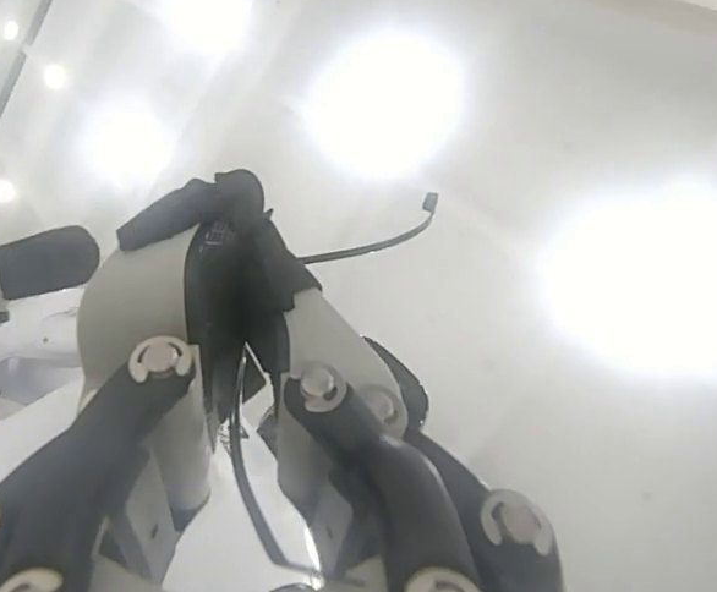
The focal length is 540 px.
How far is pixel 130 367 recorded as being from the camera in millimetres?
91

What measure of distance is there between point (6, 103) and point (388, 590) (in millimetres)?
6539

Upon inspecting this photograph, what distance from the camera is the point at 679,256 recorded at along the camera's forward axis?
361.1cm

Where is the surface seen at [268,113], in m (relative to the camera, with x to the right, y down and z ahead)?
(-0.784, -1.540, 4.348)

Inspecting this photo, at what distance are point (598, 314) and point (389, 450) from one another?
12.509ft

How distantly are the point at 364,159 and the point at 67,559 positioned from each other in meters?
4.198

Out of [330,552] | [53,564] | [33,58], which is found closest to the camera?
[53,564]

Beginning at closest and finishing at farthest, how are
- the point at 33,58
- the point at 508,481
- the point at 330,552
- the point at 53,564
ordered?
the point at 53,564, the point at 330,552, the point at 508,481, the point at 33,58

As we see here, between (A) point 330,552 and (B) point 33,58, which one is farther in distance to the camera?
(B) point 33,58

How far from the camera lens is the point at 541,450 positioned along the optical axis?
3847mm

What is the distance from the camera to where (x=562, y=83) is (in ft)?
11.904

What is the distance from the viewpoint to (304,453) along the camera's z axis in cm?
9.1

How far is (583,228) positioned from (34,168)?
488.1 centimetres

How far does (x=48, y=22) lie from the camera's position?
189.45 inches

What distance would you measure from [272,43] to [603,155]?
8.501 feet

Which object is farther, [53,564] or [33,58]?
[33,58]

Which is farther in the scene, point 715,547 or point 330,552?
point 715,547

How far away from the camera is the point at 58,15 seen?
4777 millimetres

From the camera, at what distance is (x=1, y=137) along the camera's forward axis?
197.82 inches

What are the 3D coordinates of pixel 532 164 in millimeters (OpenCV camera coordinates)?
(1047, -869, 3713)

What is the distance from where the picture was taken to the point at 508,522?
0.081 metres

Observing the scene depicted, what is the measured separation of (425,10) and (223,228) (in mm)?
4333

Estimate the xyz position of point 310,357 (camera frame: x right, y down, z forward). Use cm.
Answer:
(-1.0, 1.1, 10.0)
